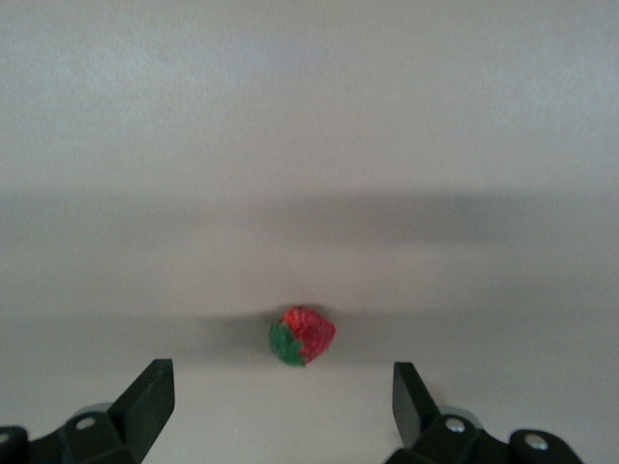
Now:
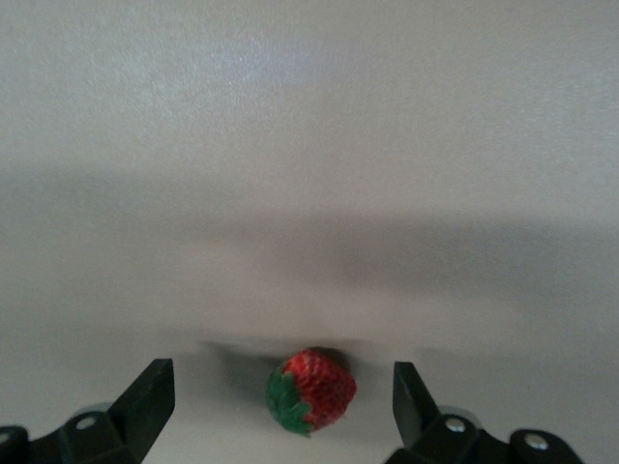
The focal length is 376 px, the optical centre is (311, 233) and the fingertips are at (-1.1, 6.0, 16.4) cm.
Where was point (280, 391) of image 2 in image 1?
[279, 335]
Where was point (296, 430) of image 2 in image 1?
[294, 363]
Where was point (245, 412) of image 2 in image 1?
[250, 356]
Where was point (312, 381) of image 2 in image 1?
[302, 326]
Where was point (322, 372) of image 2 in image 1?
[309, 319]
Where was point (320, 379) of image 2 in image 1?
[308, 324]
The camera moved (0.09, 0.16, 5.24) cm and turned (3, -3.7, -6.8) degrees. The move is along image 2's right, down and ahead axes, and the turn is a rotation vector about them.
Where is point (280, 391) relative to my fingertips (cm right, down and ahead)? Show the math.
Same point in image 1: (279, 335)
Lens distortion: small
Corrected for the turn = (279, 335) rotated by (-3, 3.7, 6.8) degrees = (290, 353)
Disparity in y = 353 - 391 = -38 px
Pixels from centre = 353 - 233 = 120 px
Depth = (focal length × move down - pixels from centre × move ahead) / disparity = (376 × 0.16 - 120 × 5.24) / (-38) = (60.16 - 628.8) / (-38) = -568.64 / (-38) = 15.0 cm
Right of the camera = (x - centre x) × depth / focal length = (280 - 311) × 15.0 / 376 = -1.2 cm
Down from the camera = (y - centre y) × depth / focal length = (391 - 233) × 15.0 / 376 = 6.3 cm
From the fingertips = (right, down, depth) - fingertips = (-1.2, 6.3, 15.0) - (-1.1, 6.0, 16.4) = (-0.1, 0.3, -1.4) cm
Between the fingers? yes
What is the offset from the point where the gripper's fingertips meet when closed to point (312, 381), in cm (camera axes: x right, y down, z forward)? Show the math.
Same point in image 1: (302, 326)
Lens distortion: small
Corrected for the turn = (302, 326) rotated by (-3, 3.7, 6.8) degrees = (314, 347)
Disparity in y = 347 - 381 = -34 px
Pixels from centre = 347 - 233 = 114 px
Depth = (focal length × move down - pixels from centre × move ahead) / disparity = (376 × 0.16 - 114 × 5.24) / (-34) = (60.16 - 597.36) / (-34) = -537.2 / (-34) = 15.8 cm
Right of the camera = (x - centre x) × depth / focal length = (312 - 311) × 15.8 / 376 = 0.0 cm
Down from the camera = (y - centre y) × depth / focal length = (381 - 233) × 15.8 / 376 = 6.2 cm
From the fingertips = (right, down, depth) - fingertips = (0.0, 6.2, 15.8) - (-1.1, 6.0, 16.4) = (1.1, 0.2, -0.6) cm
Between the fingers? yes
